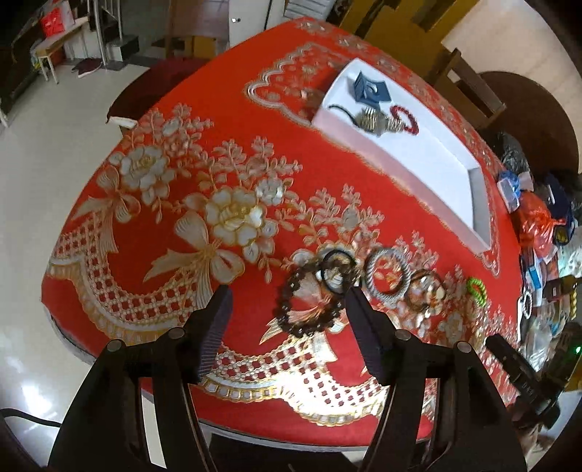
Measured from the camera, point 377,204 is 23.4 centimeters away.
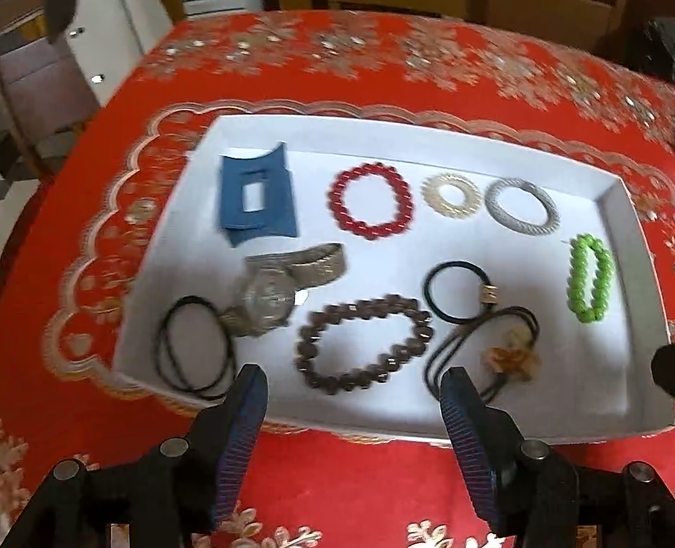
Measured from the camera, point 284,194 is 23.5 centimeters away.
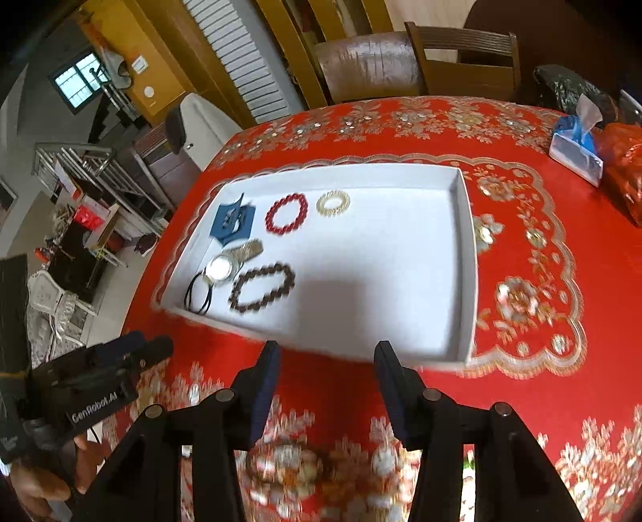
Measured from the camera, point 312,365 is 21.0 centimeters away.
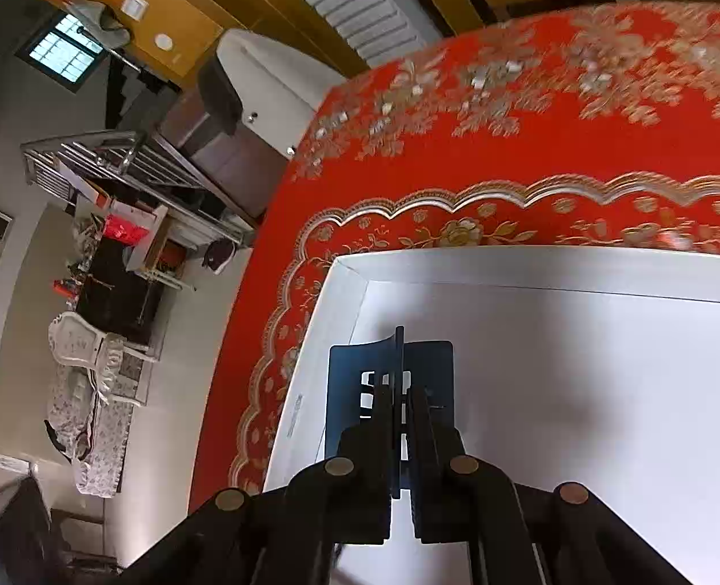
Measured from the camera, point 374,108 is 34.7 centimeters away.
